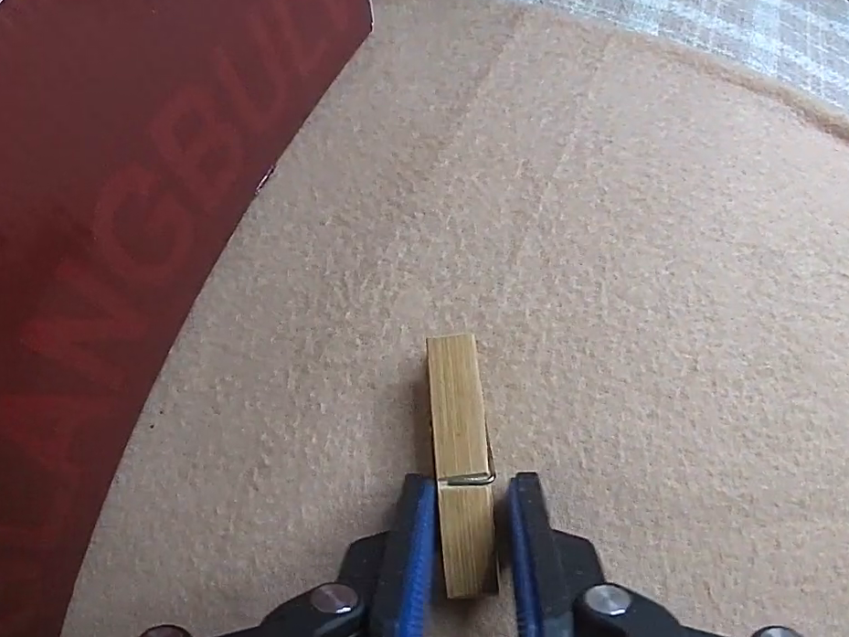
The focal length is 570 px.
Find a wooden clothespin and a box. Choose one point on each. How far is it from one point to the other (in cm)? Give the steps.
Wooden clothespin: pixel (459, 418), depth ~ 12.2 cm
Box: pixel (58, 124), depth ~ 8.2 cm
Difference across the image ~ 9.8 cm
Depth difference = 12.2 - 8.2 = 4.0 cm
Distance = sqrt(difference across the image**2 + depth difference**2) = sqrt(9.8**2 + 4.0**2) = 10.6 cm
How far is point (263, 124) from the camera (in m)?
0.148
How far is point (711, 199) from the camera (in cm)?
15.2
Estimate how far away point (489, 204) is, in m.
0.155
